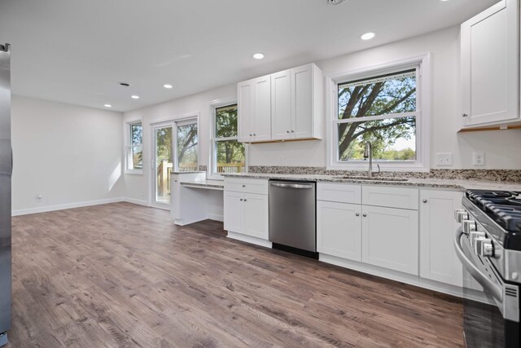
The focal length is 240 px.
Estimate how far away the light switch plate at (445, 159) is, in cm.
243.6
